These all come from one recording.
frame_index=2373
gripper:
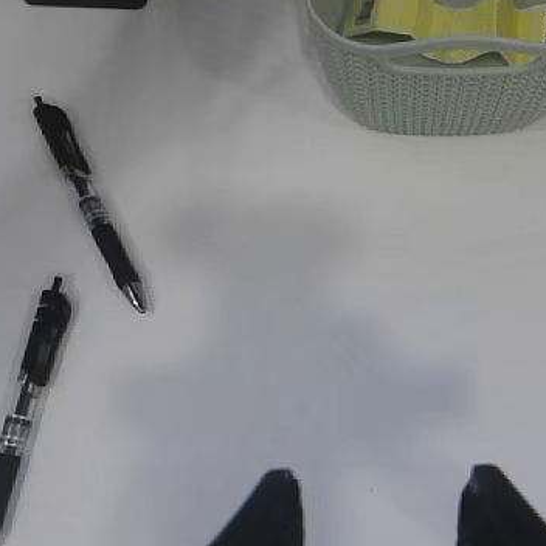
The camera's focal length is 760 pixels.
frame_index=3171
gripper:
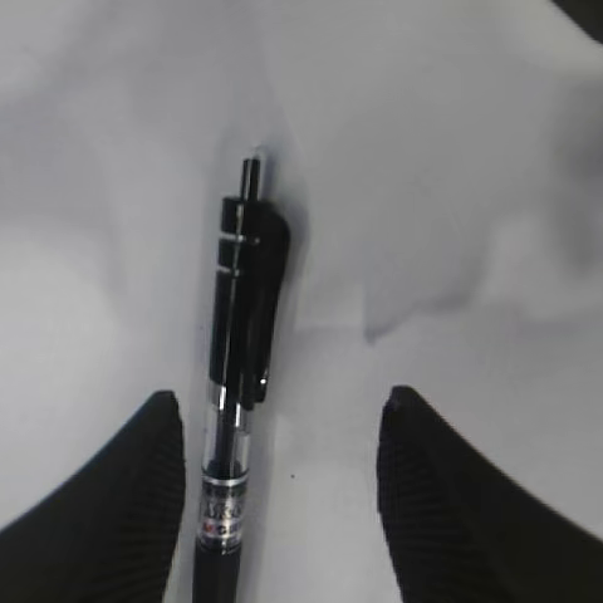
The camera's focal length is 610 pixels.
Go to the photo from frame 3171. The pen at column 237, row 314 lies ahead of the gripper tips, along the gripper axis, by 2.1cm.
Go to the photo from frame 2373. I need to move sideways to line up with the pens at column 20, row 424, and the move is 17.0cm left.
